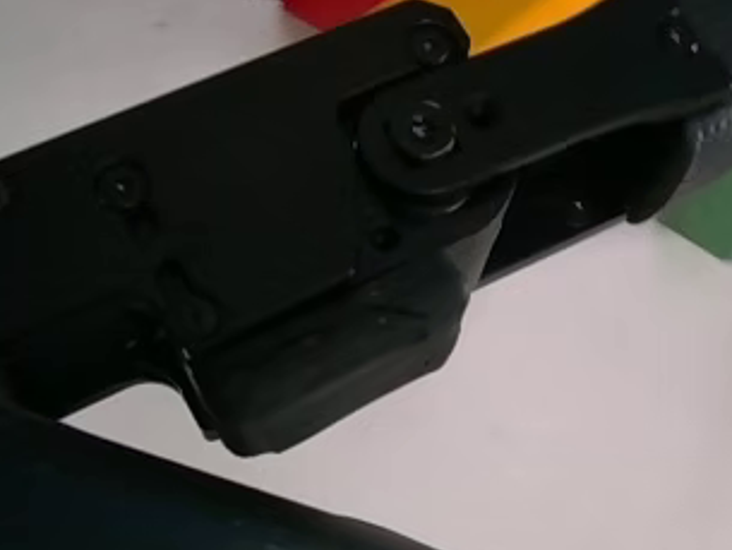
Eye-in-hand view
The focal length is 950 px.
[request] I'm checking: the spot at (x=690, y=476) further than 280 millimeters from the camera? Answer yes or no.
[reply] yes
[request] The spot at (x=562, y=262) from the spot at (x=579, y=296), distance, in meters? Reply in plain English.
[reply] As the crow flies, the spot at (x=562, y=262) to the spot at (x=579, y=296) is 0.020 meters.
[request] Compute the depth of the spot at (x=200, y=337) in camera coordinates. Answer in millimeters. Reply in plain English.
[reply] The spot at (x=200, y=337) appears at a camera distance of 81 millimeters.
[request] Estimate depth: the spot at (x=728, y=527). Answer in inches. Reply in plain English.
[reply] The z-distance from the camera to the spot at (x=728, y=527) is 19.3 inches.
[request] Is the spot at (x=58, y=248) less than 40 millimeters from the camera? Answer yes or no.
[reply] no
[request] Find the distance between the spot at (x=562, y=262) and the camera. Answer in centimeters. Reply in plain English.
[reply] The depth of the spot at (x=562, y=262) is 36.2 centimeters.
